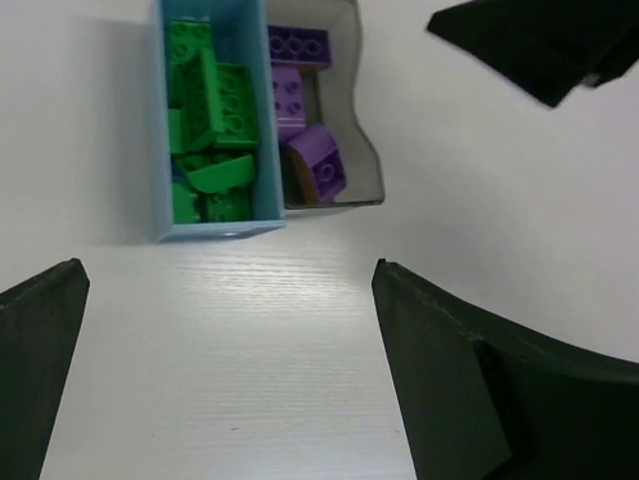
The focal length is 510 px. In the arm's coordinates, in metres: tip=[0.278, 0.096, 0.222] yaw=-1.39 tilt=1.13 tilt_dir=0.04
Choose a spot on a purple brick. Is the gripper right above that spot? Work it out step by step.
Purple brick: at (289, 107)
Spot straight below the gripper: (148, 306)
Gap right in the image ≈ 0.091 m
Gap up in the image ≈ 0.142 m
Image right, in the arm's axes = (cos(yaw), sin(yaw)) = (cos(-1.39), sin(-1.39)) = (0.180, -0.984)
Image up, in the arm's axes = (-sin(yaw), cos(yaw)) = (0.984, 0.180)
Move = gap right × image right + gap up × image up = 0.091 × (0.180, -0.984) + 0.142 × (0.984, 0.180) = (0.156, -0.064) m
Goal = tip + move = (0.278, 0.096) + (0.156, -0.064) = (0.434, 0.032) m
Length of the move = √(0.156² + (-0.064)²) = 0.169 m
Lined up (within 0.02 m)? 0.169 ≥ 0.02, so no
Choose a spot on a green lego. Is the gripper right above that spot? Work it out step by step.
Green lego: at (229, 206)
Spot straight below the gripper: (148, 306)
Gap right in the image ≈ 0.051 m
Gap up in the image ≈ 0.069 m
Image right, in the arm's axes = (cos(yaw), sin(yaw)) = (cos(-1.39), sin(-1.39)) = (0.180, -0.984)
Image up, in the arm's axes = (-sin(yaw), cos(yaw)) = (0.984, 0.180)
Move = gap right × image right + gap up × image up = 0.051 × (0.180, -0.984) + 0.069 × (0.984, 0.180) = (0.077, -0.038) m
Goal = tip + move = (0.278, 0.096) + (0.077, -0.038) = (0.355, 0.058) m
Length of the move = √(0.077² + (-0.038)²) = 0.086 m
Lined up (within 0.02 m)? 0.086 ≥ 0.02, so no
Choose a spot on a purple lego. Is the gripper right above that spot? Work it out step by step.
Purple lego: at (313, 151)
Spot straight below the gripper: (148, 306)
Gap right in the image ≈ 0.110 m
Gap up in the image ≈ 0.110 m
Image right, in the arm's axes = (cos(yaw), sin(yaw)) = (cos(-1.39), sin(-1.39)) = (0.180, -0.984)
Image up, in the arm's axes = (-sin(yaw), cos(yaw)) = (0.984, 0.180)
Move = gap right × image right + gap up × image up = 0.110 × (0.180, -0.984) + 0.110 × (0.984, 0.180) = (0.128, -0.088) m
Goal = tip + move = (0.278, 0.096) + (0.128, -0.088) = (0.406, 0.008) m
Length of the move = √(0.128² + (-0.088)²) = 0.155 m
Lined up (within 0.02 m)? 0.155 ≥ 0.02, so no
